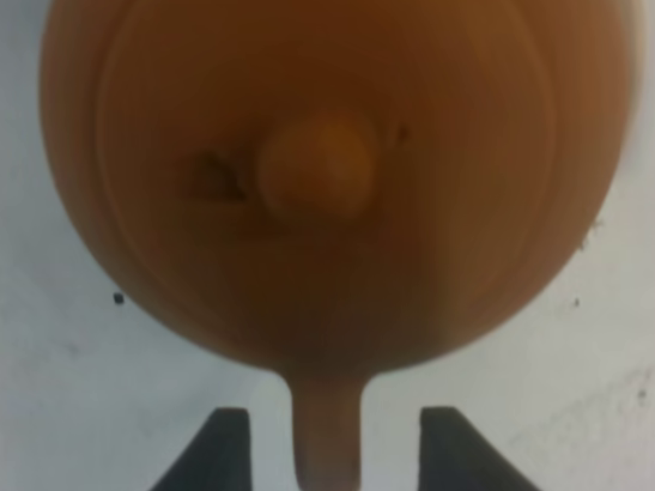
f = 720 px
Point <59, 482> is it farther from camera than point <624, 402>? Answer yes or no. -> yes
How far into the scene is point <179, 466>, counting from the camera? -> about 3.9 inches
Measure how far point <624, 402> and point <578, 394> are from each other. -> about 0.4 inches
